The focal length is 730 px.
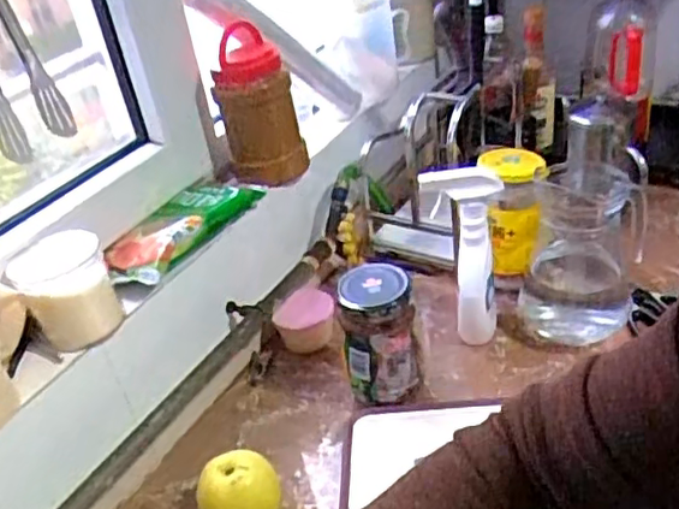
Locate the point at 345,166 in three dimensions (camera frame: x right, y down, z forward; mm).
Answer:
(9, -122, 1016)

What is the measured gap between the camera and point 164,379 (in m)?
0.795

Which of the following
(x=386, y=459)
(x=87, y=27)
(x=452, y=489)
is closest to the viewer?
(x=452, y=489)

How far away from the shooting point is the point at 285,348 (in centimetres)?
92.9

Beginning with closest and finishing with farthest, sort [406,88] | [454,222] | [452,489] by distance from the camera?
[452,489] → [454,222] → [406,88]

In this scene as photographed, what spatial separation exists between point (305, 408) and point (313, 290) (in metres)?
0.171

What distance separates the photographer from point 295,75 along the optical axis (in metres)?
0.963

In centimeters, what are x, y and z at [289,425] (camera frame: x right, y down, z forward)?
(-5.8, 19.6, 83.1)

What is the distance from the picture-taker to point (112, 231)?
860 millimetres

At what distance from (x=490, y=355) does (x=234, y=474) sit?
1.149 feet

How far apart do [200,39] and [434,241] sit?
40.4 cm

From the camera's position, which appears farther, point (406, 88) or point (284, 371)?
point (406, 88)

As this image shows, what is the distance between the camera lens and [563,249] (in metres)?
0.876

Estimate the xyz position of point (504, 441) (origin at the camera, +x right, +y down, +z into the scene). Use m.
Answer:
(0.074, 0.084, 0.323)

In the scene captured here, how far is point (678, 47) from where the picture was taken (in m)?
1.167

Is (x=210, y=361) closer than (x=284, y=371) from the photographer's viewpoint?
Yes

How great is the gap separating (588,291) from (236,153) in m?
0.474

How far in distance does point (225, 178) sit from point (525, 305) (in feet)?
1.390

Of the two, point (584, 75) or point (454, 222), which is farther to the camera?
point (584, 75)

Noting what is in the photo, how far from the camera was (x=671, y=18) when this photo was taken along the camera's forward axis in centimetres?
110.9

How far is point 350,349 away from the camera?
770 millimetres

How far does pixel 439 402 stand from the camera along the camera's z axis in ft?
2.629

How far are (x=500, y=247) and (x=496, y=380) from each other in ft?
0.578
